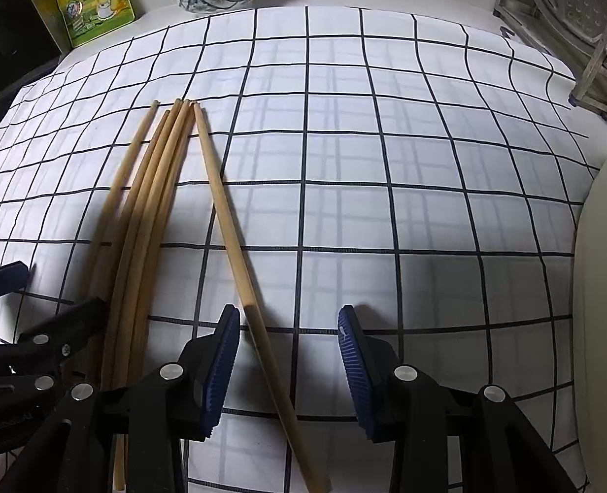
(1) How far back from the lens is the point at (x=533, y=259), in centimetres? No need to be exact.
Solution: 14
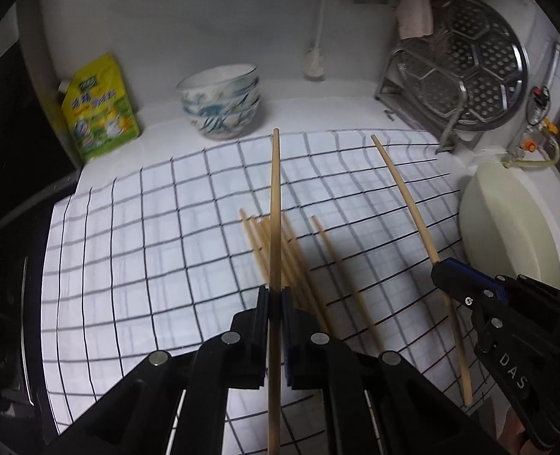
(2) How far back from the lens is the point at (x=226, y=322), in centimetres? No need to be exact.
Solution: 20
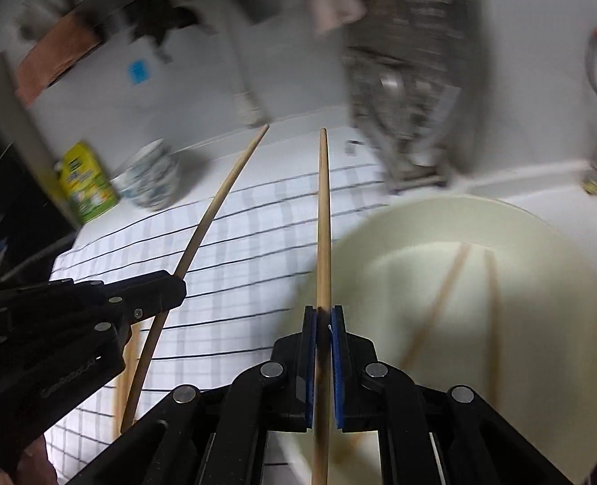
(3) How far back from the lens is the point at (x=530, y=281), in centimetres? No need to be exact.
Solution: 20
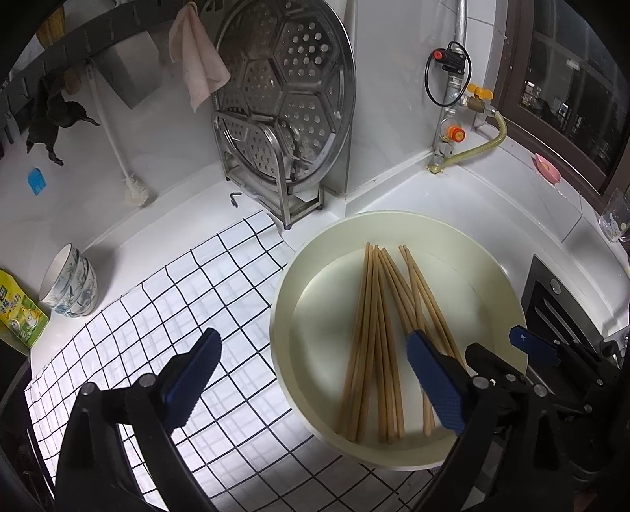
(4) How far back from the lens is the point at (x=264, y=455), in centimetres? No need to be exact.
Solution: 19
